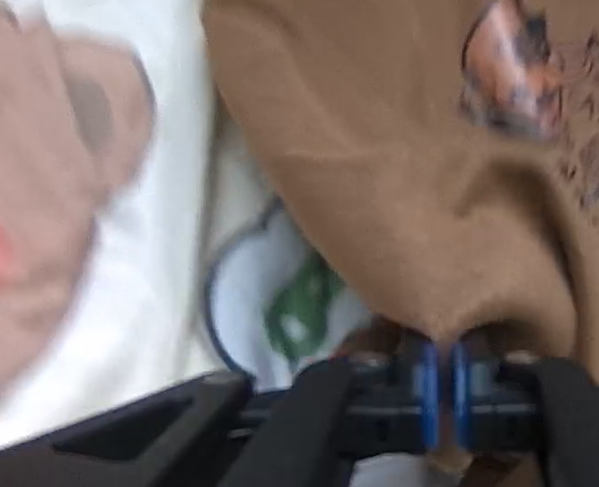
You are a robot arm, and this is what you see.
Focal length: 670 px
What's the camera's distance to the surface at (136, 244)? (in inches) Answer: The camera is 9.8 in from the surface at (136, 244).
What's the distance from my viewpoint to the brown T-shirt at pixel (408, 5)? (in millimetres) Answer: That's 321 mm.
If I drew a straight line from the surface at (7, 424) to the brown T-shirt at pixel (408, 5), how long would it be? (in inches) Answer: That's roughly 10.5 in.
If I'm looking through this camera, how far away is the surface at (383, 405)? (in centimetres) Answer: Estimated at 10.0 cm.
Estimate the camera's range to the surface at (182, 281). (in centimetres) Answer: Depth: 25.2 cm.
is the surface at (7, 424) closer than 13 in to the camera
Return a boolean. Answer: true
